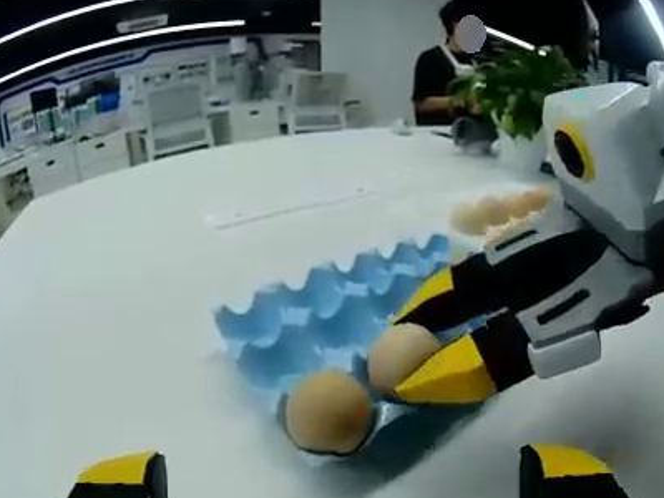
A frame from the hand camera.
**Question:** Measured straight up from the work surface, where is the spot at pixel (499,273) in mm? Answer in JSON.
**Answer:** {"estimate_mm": 89}

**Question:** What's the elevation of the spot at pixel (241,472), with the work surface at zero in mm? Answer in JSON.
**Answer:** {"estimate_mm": 0}

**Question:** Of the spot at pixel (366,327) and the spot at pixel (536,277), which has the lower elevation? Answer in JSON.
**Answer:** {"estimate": "spot at pixel (366,327)"}

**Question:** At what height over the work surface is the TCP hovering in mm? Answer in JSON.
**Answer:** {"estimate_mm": 70}

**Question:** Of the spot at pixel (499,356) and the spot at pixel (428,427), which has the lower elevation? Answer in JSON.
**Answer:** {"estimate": "spot at pixel (428,427)"}

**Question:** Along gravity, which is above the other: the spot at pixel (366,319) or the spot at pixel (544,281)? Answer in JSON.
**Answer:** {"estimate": "spot at pixel (544,281)"}

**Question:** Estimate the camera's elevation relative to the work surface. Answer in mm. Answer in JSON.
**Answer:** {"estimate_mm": 183}

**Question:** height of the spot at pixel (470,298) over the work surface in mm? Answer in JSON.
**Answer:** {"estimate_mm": 72}

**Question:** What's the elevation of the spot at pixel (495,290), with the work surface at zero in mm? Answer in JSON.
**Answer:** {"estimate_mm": 79}

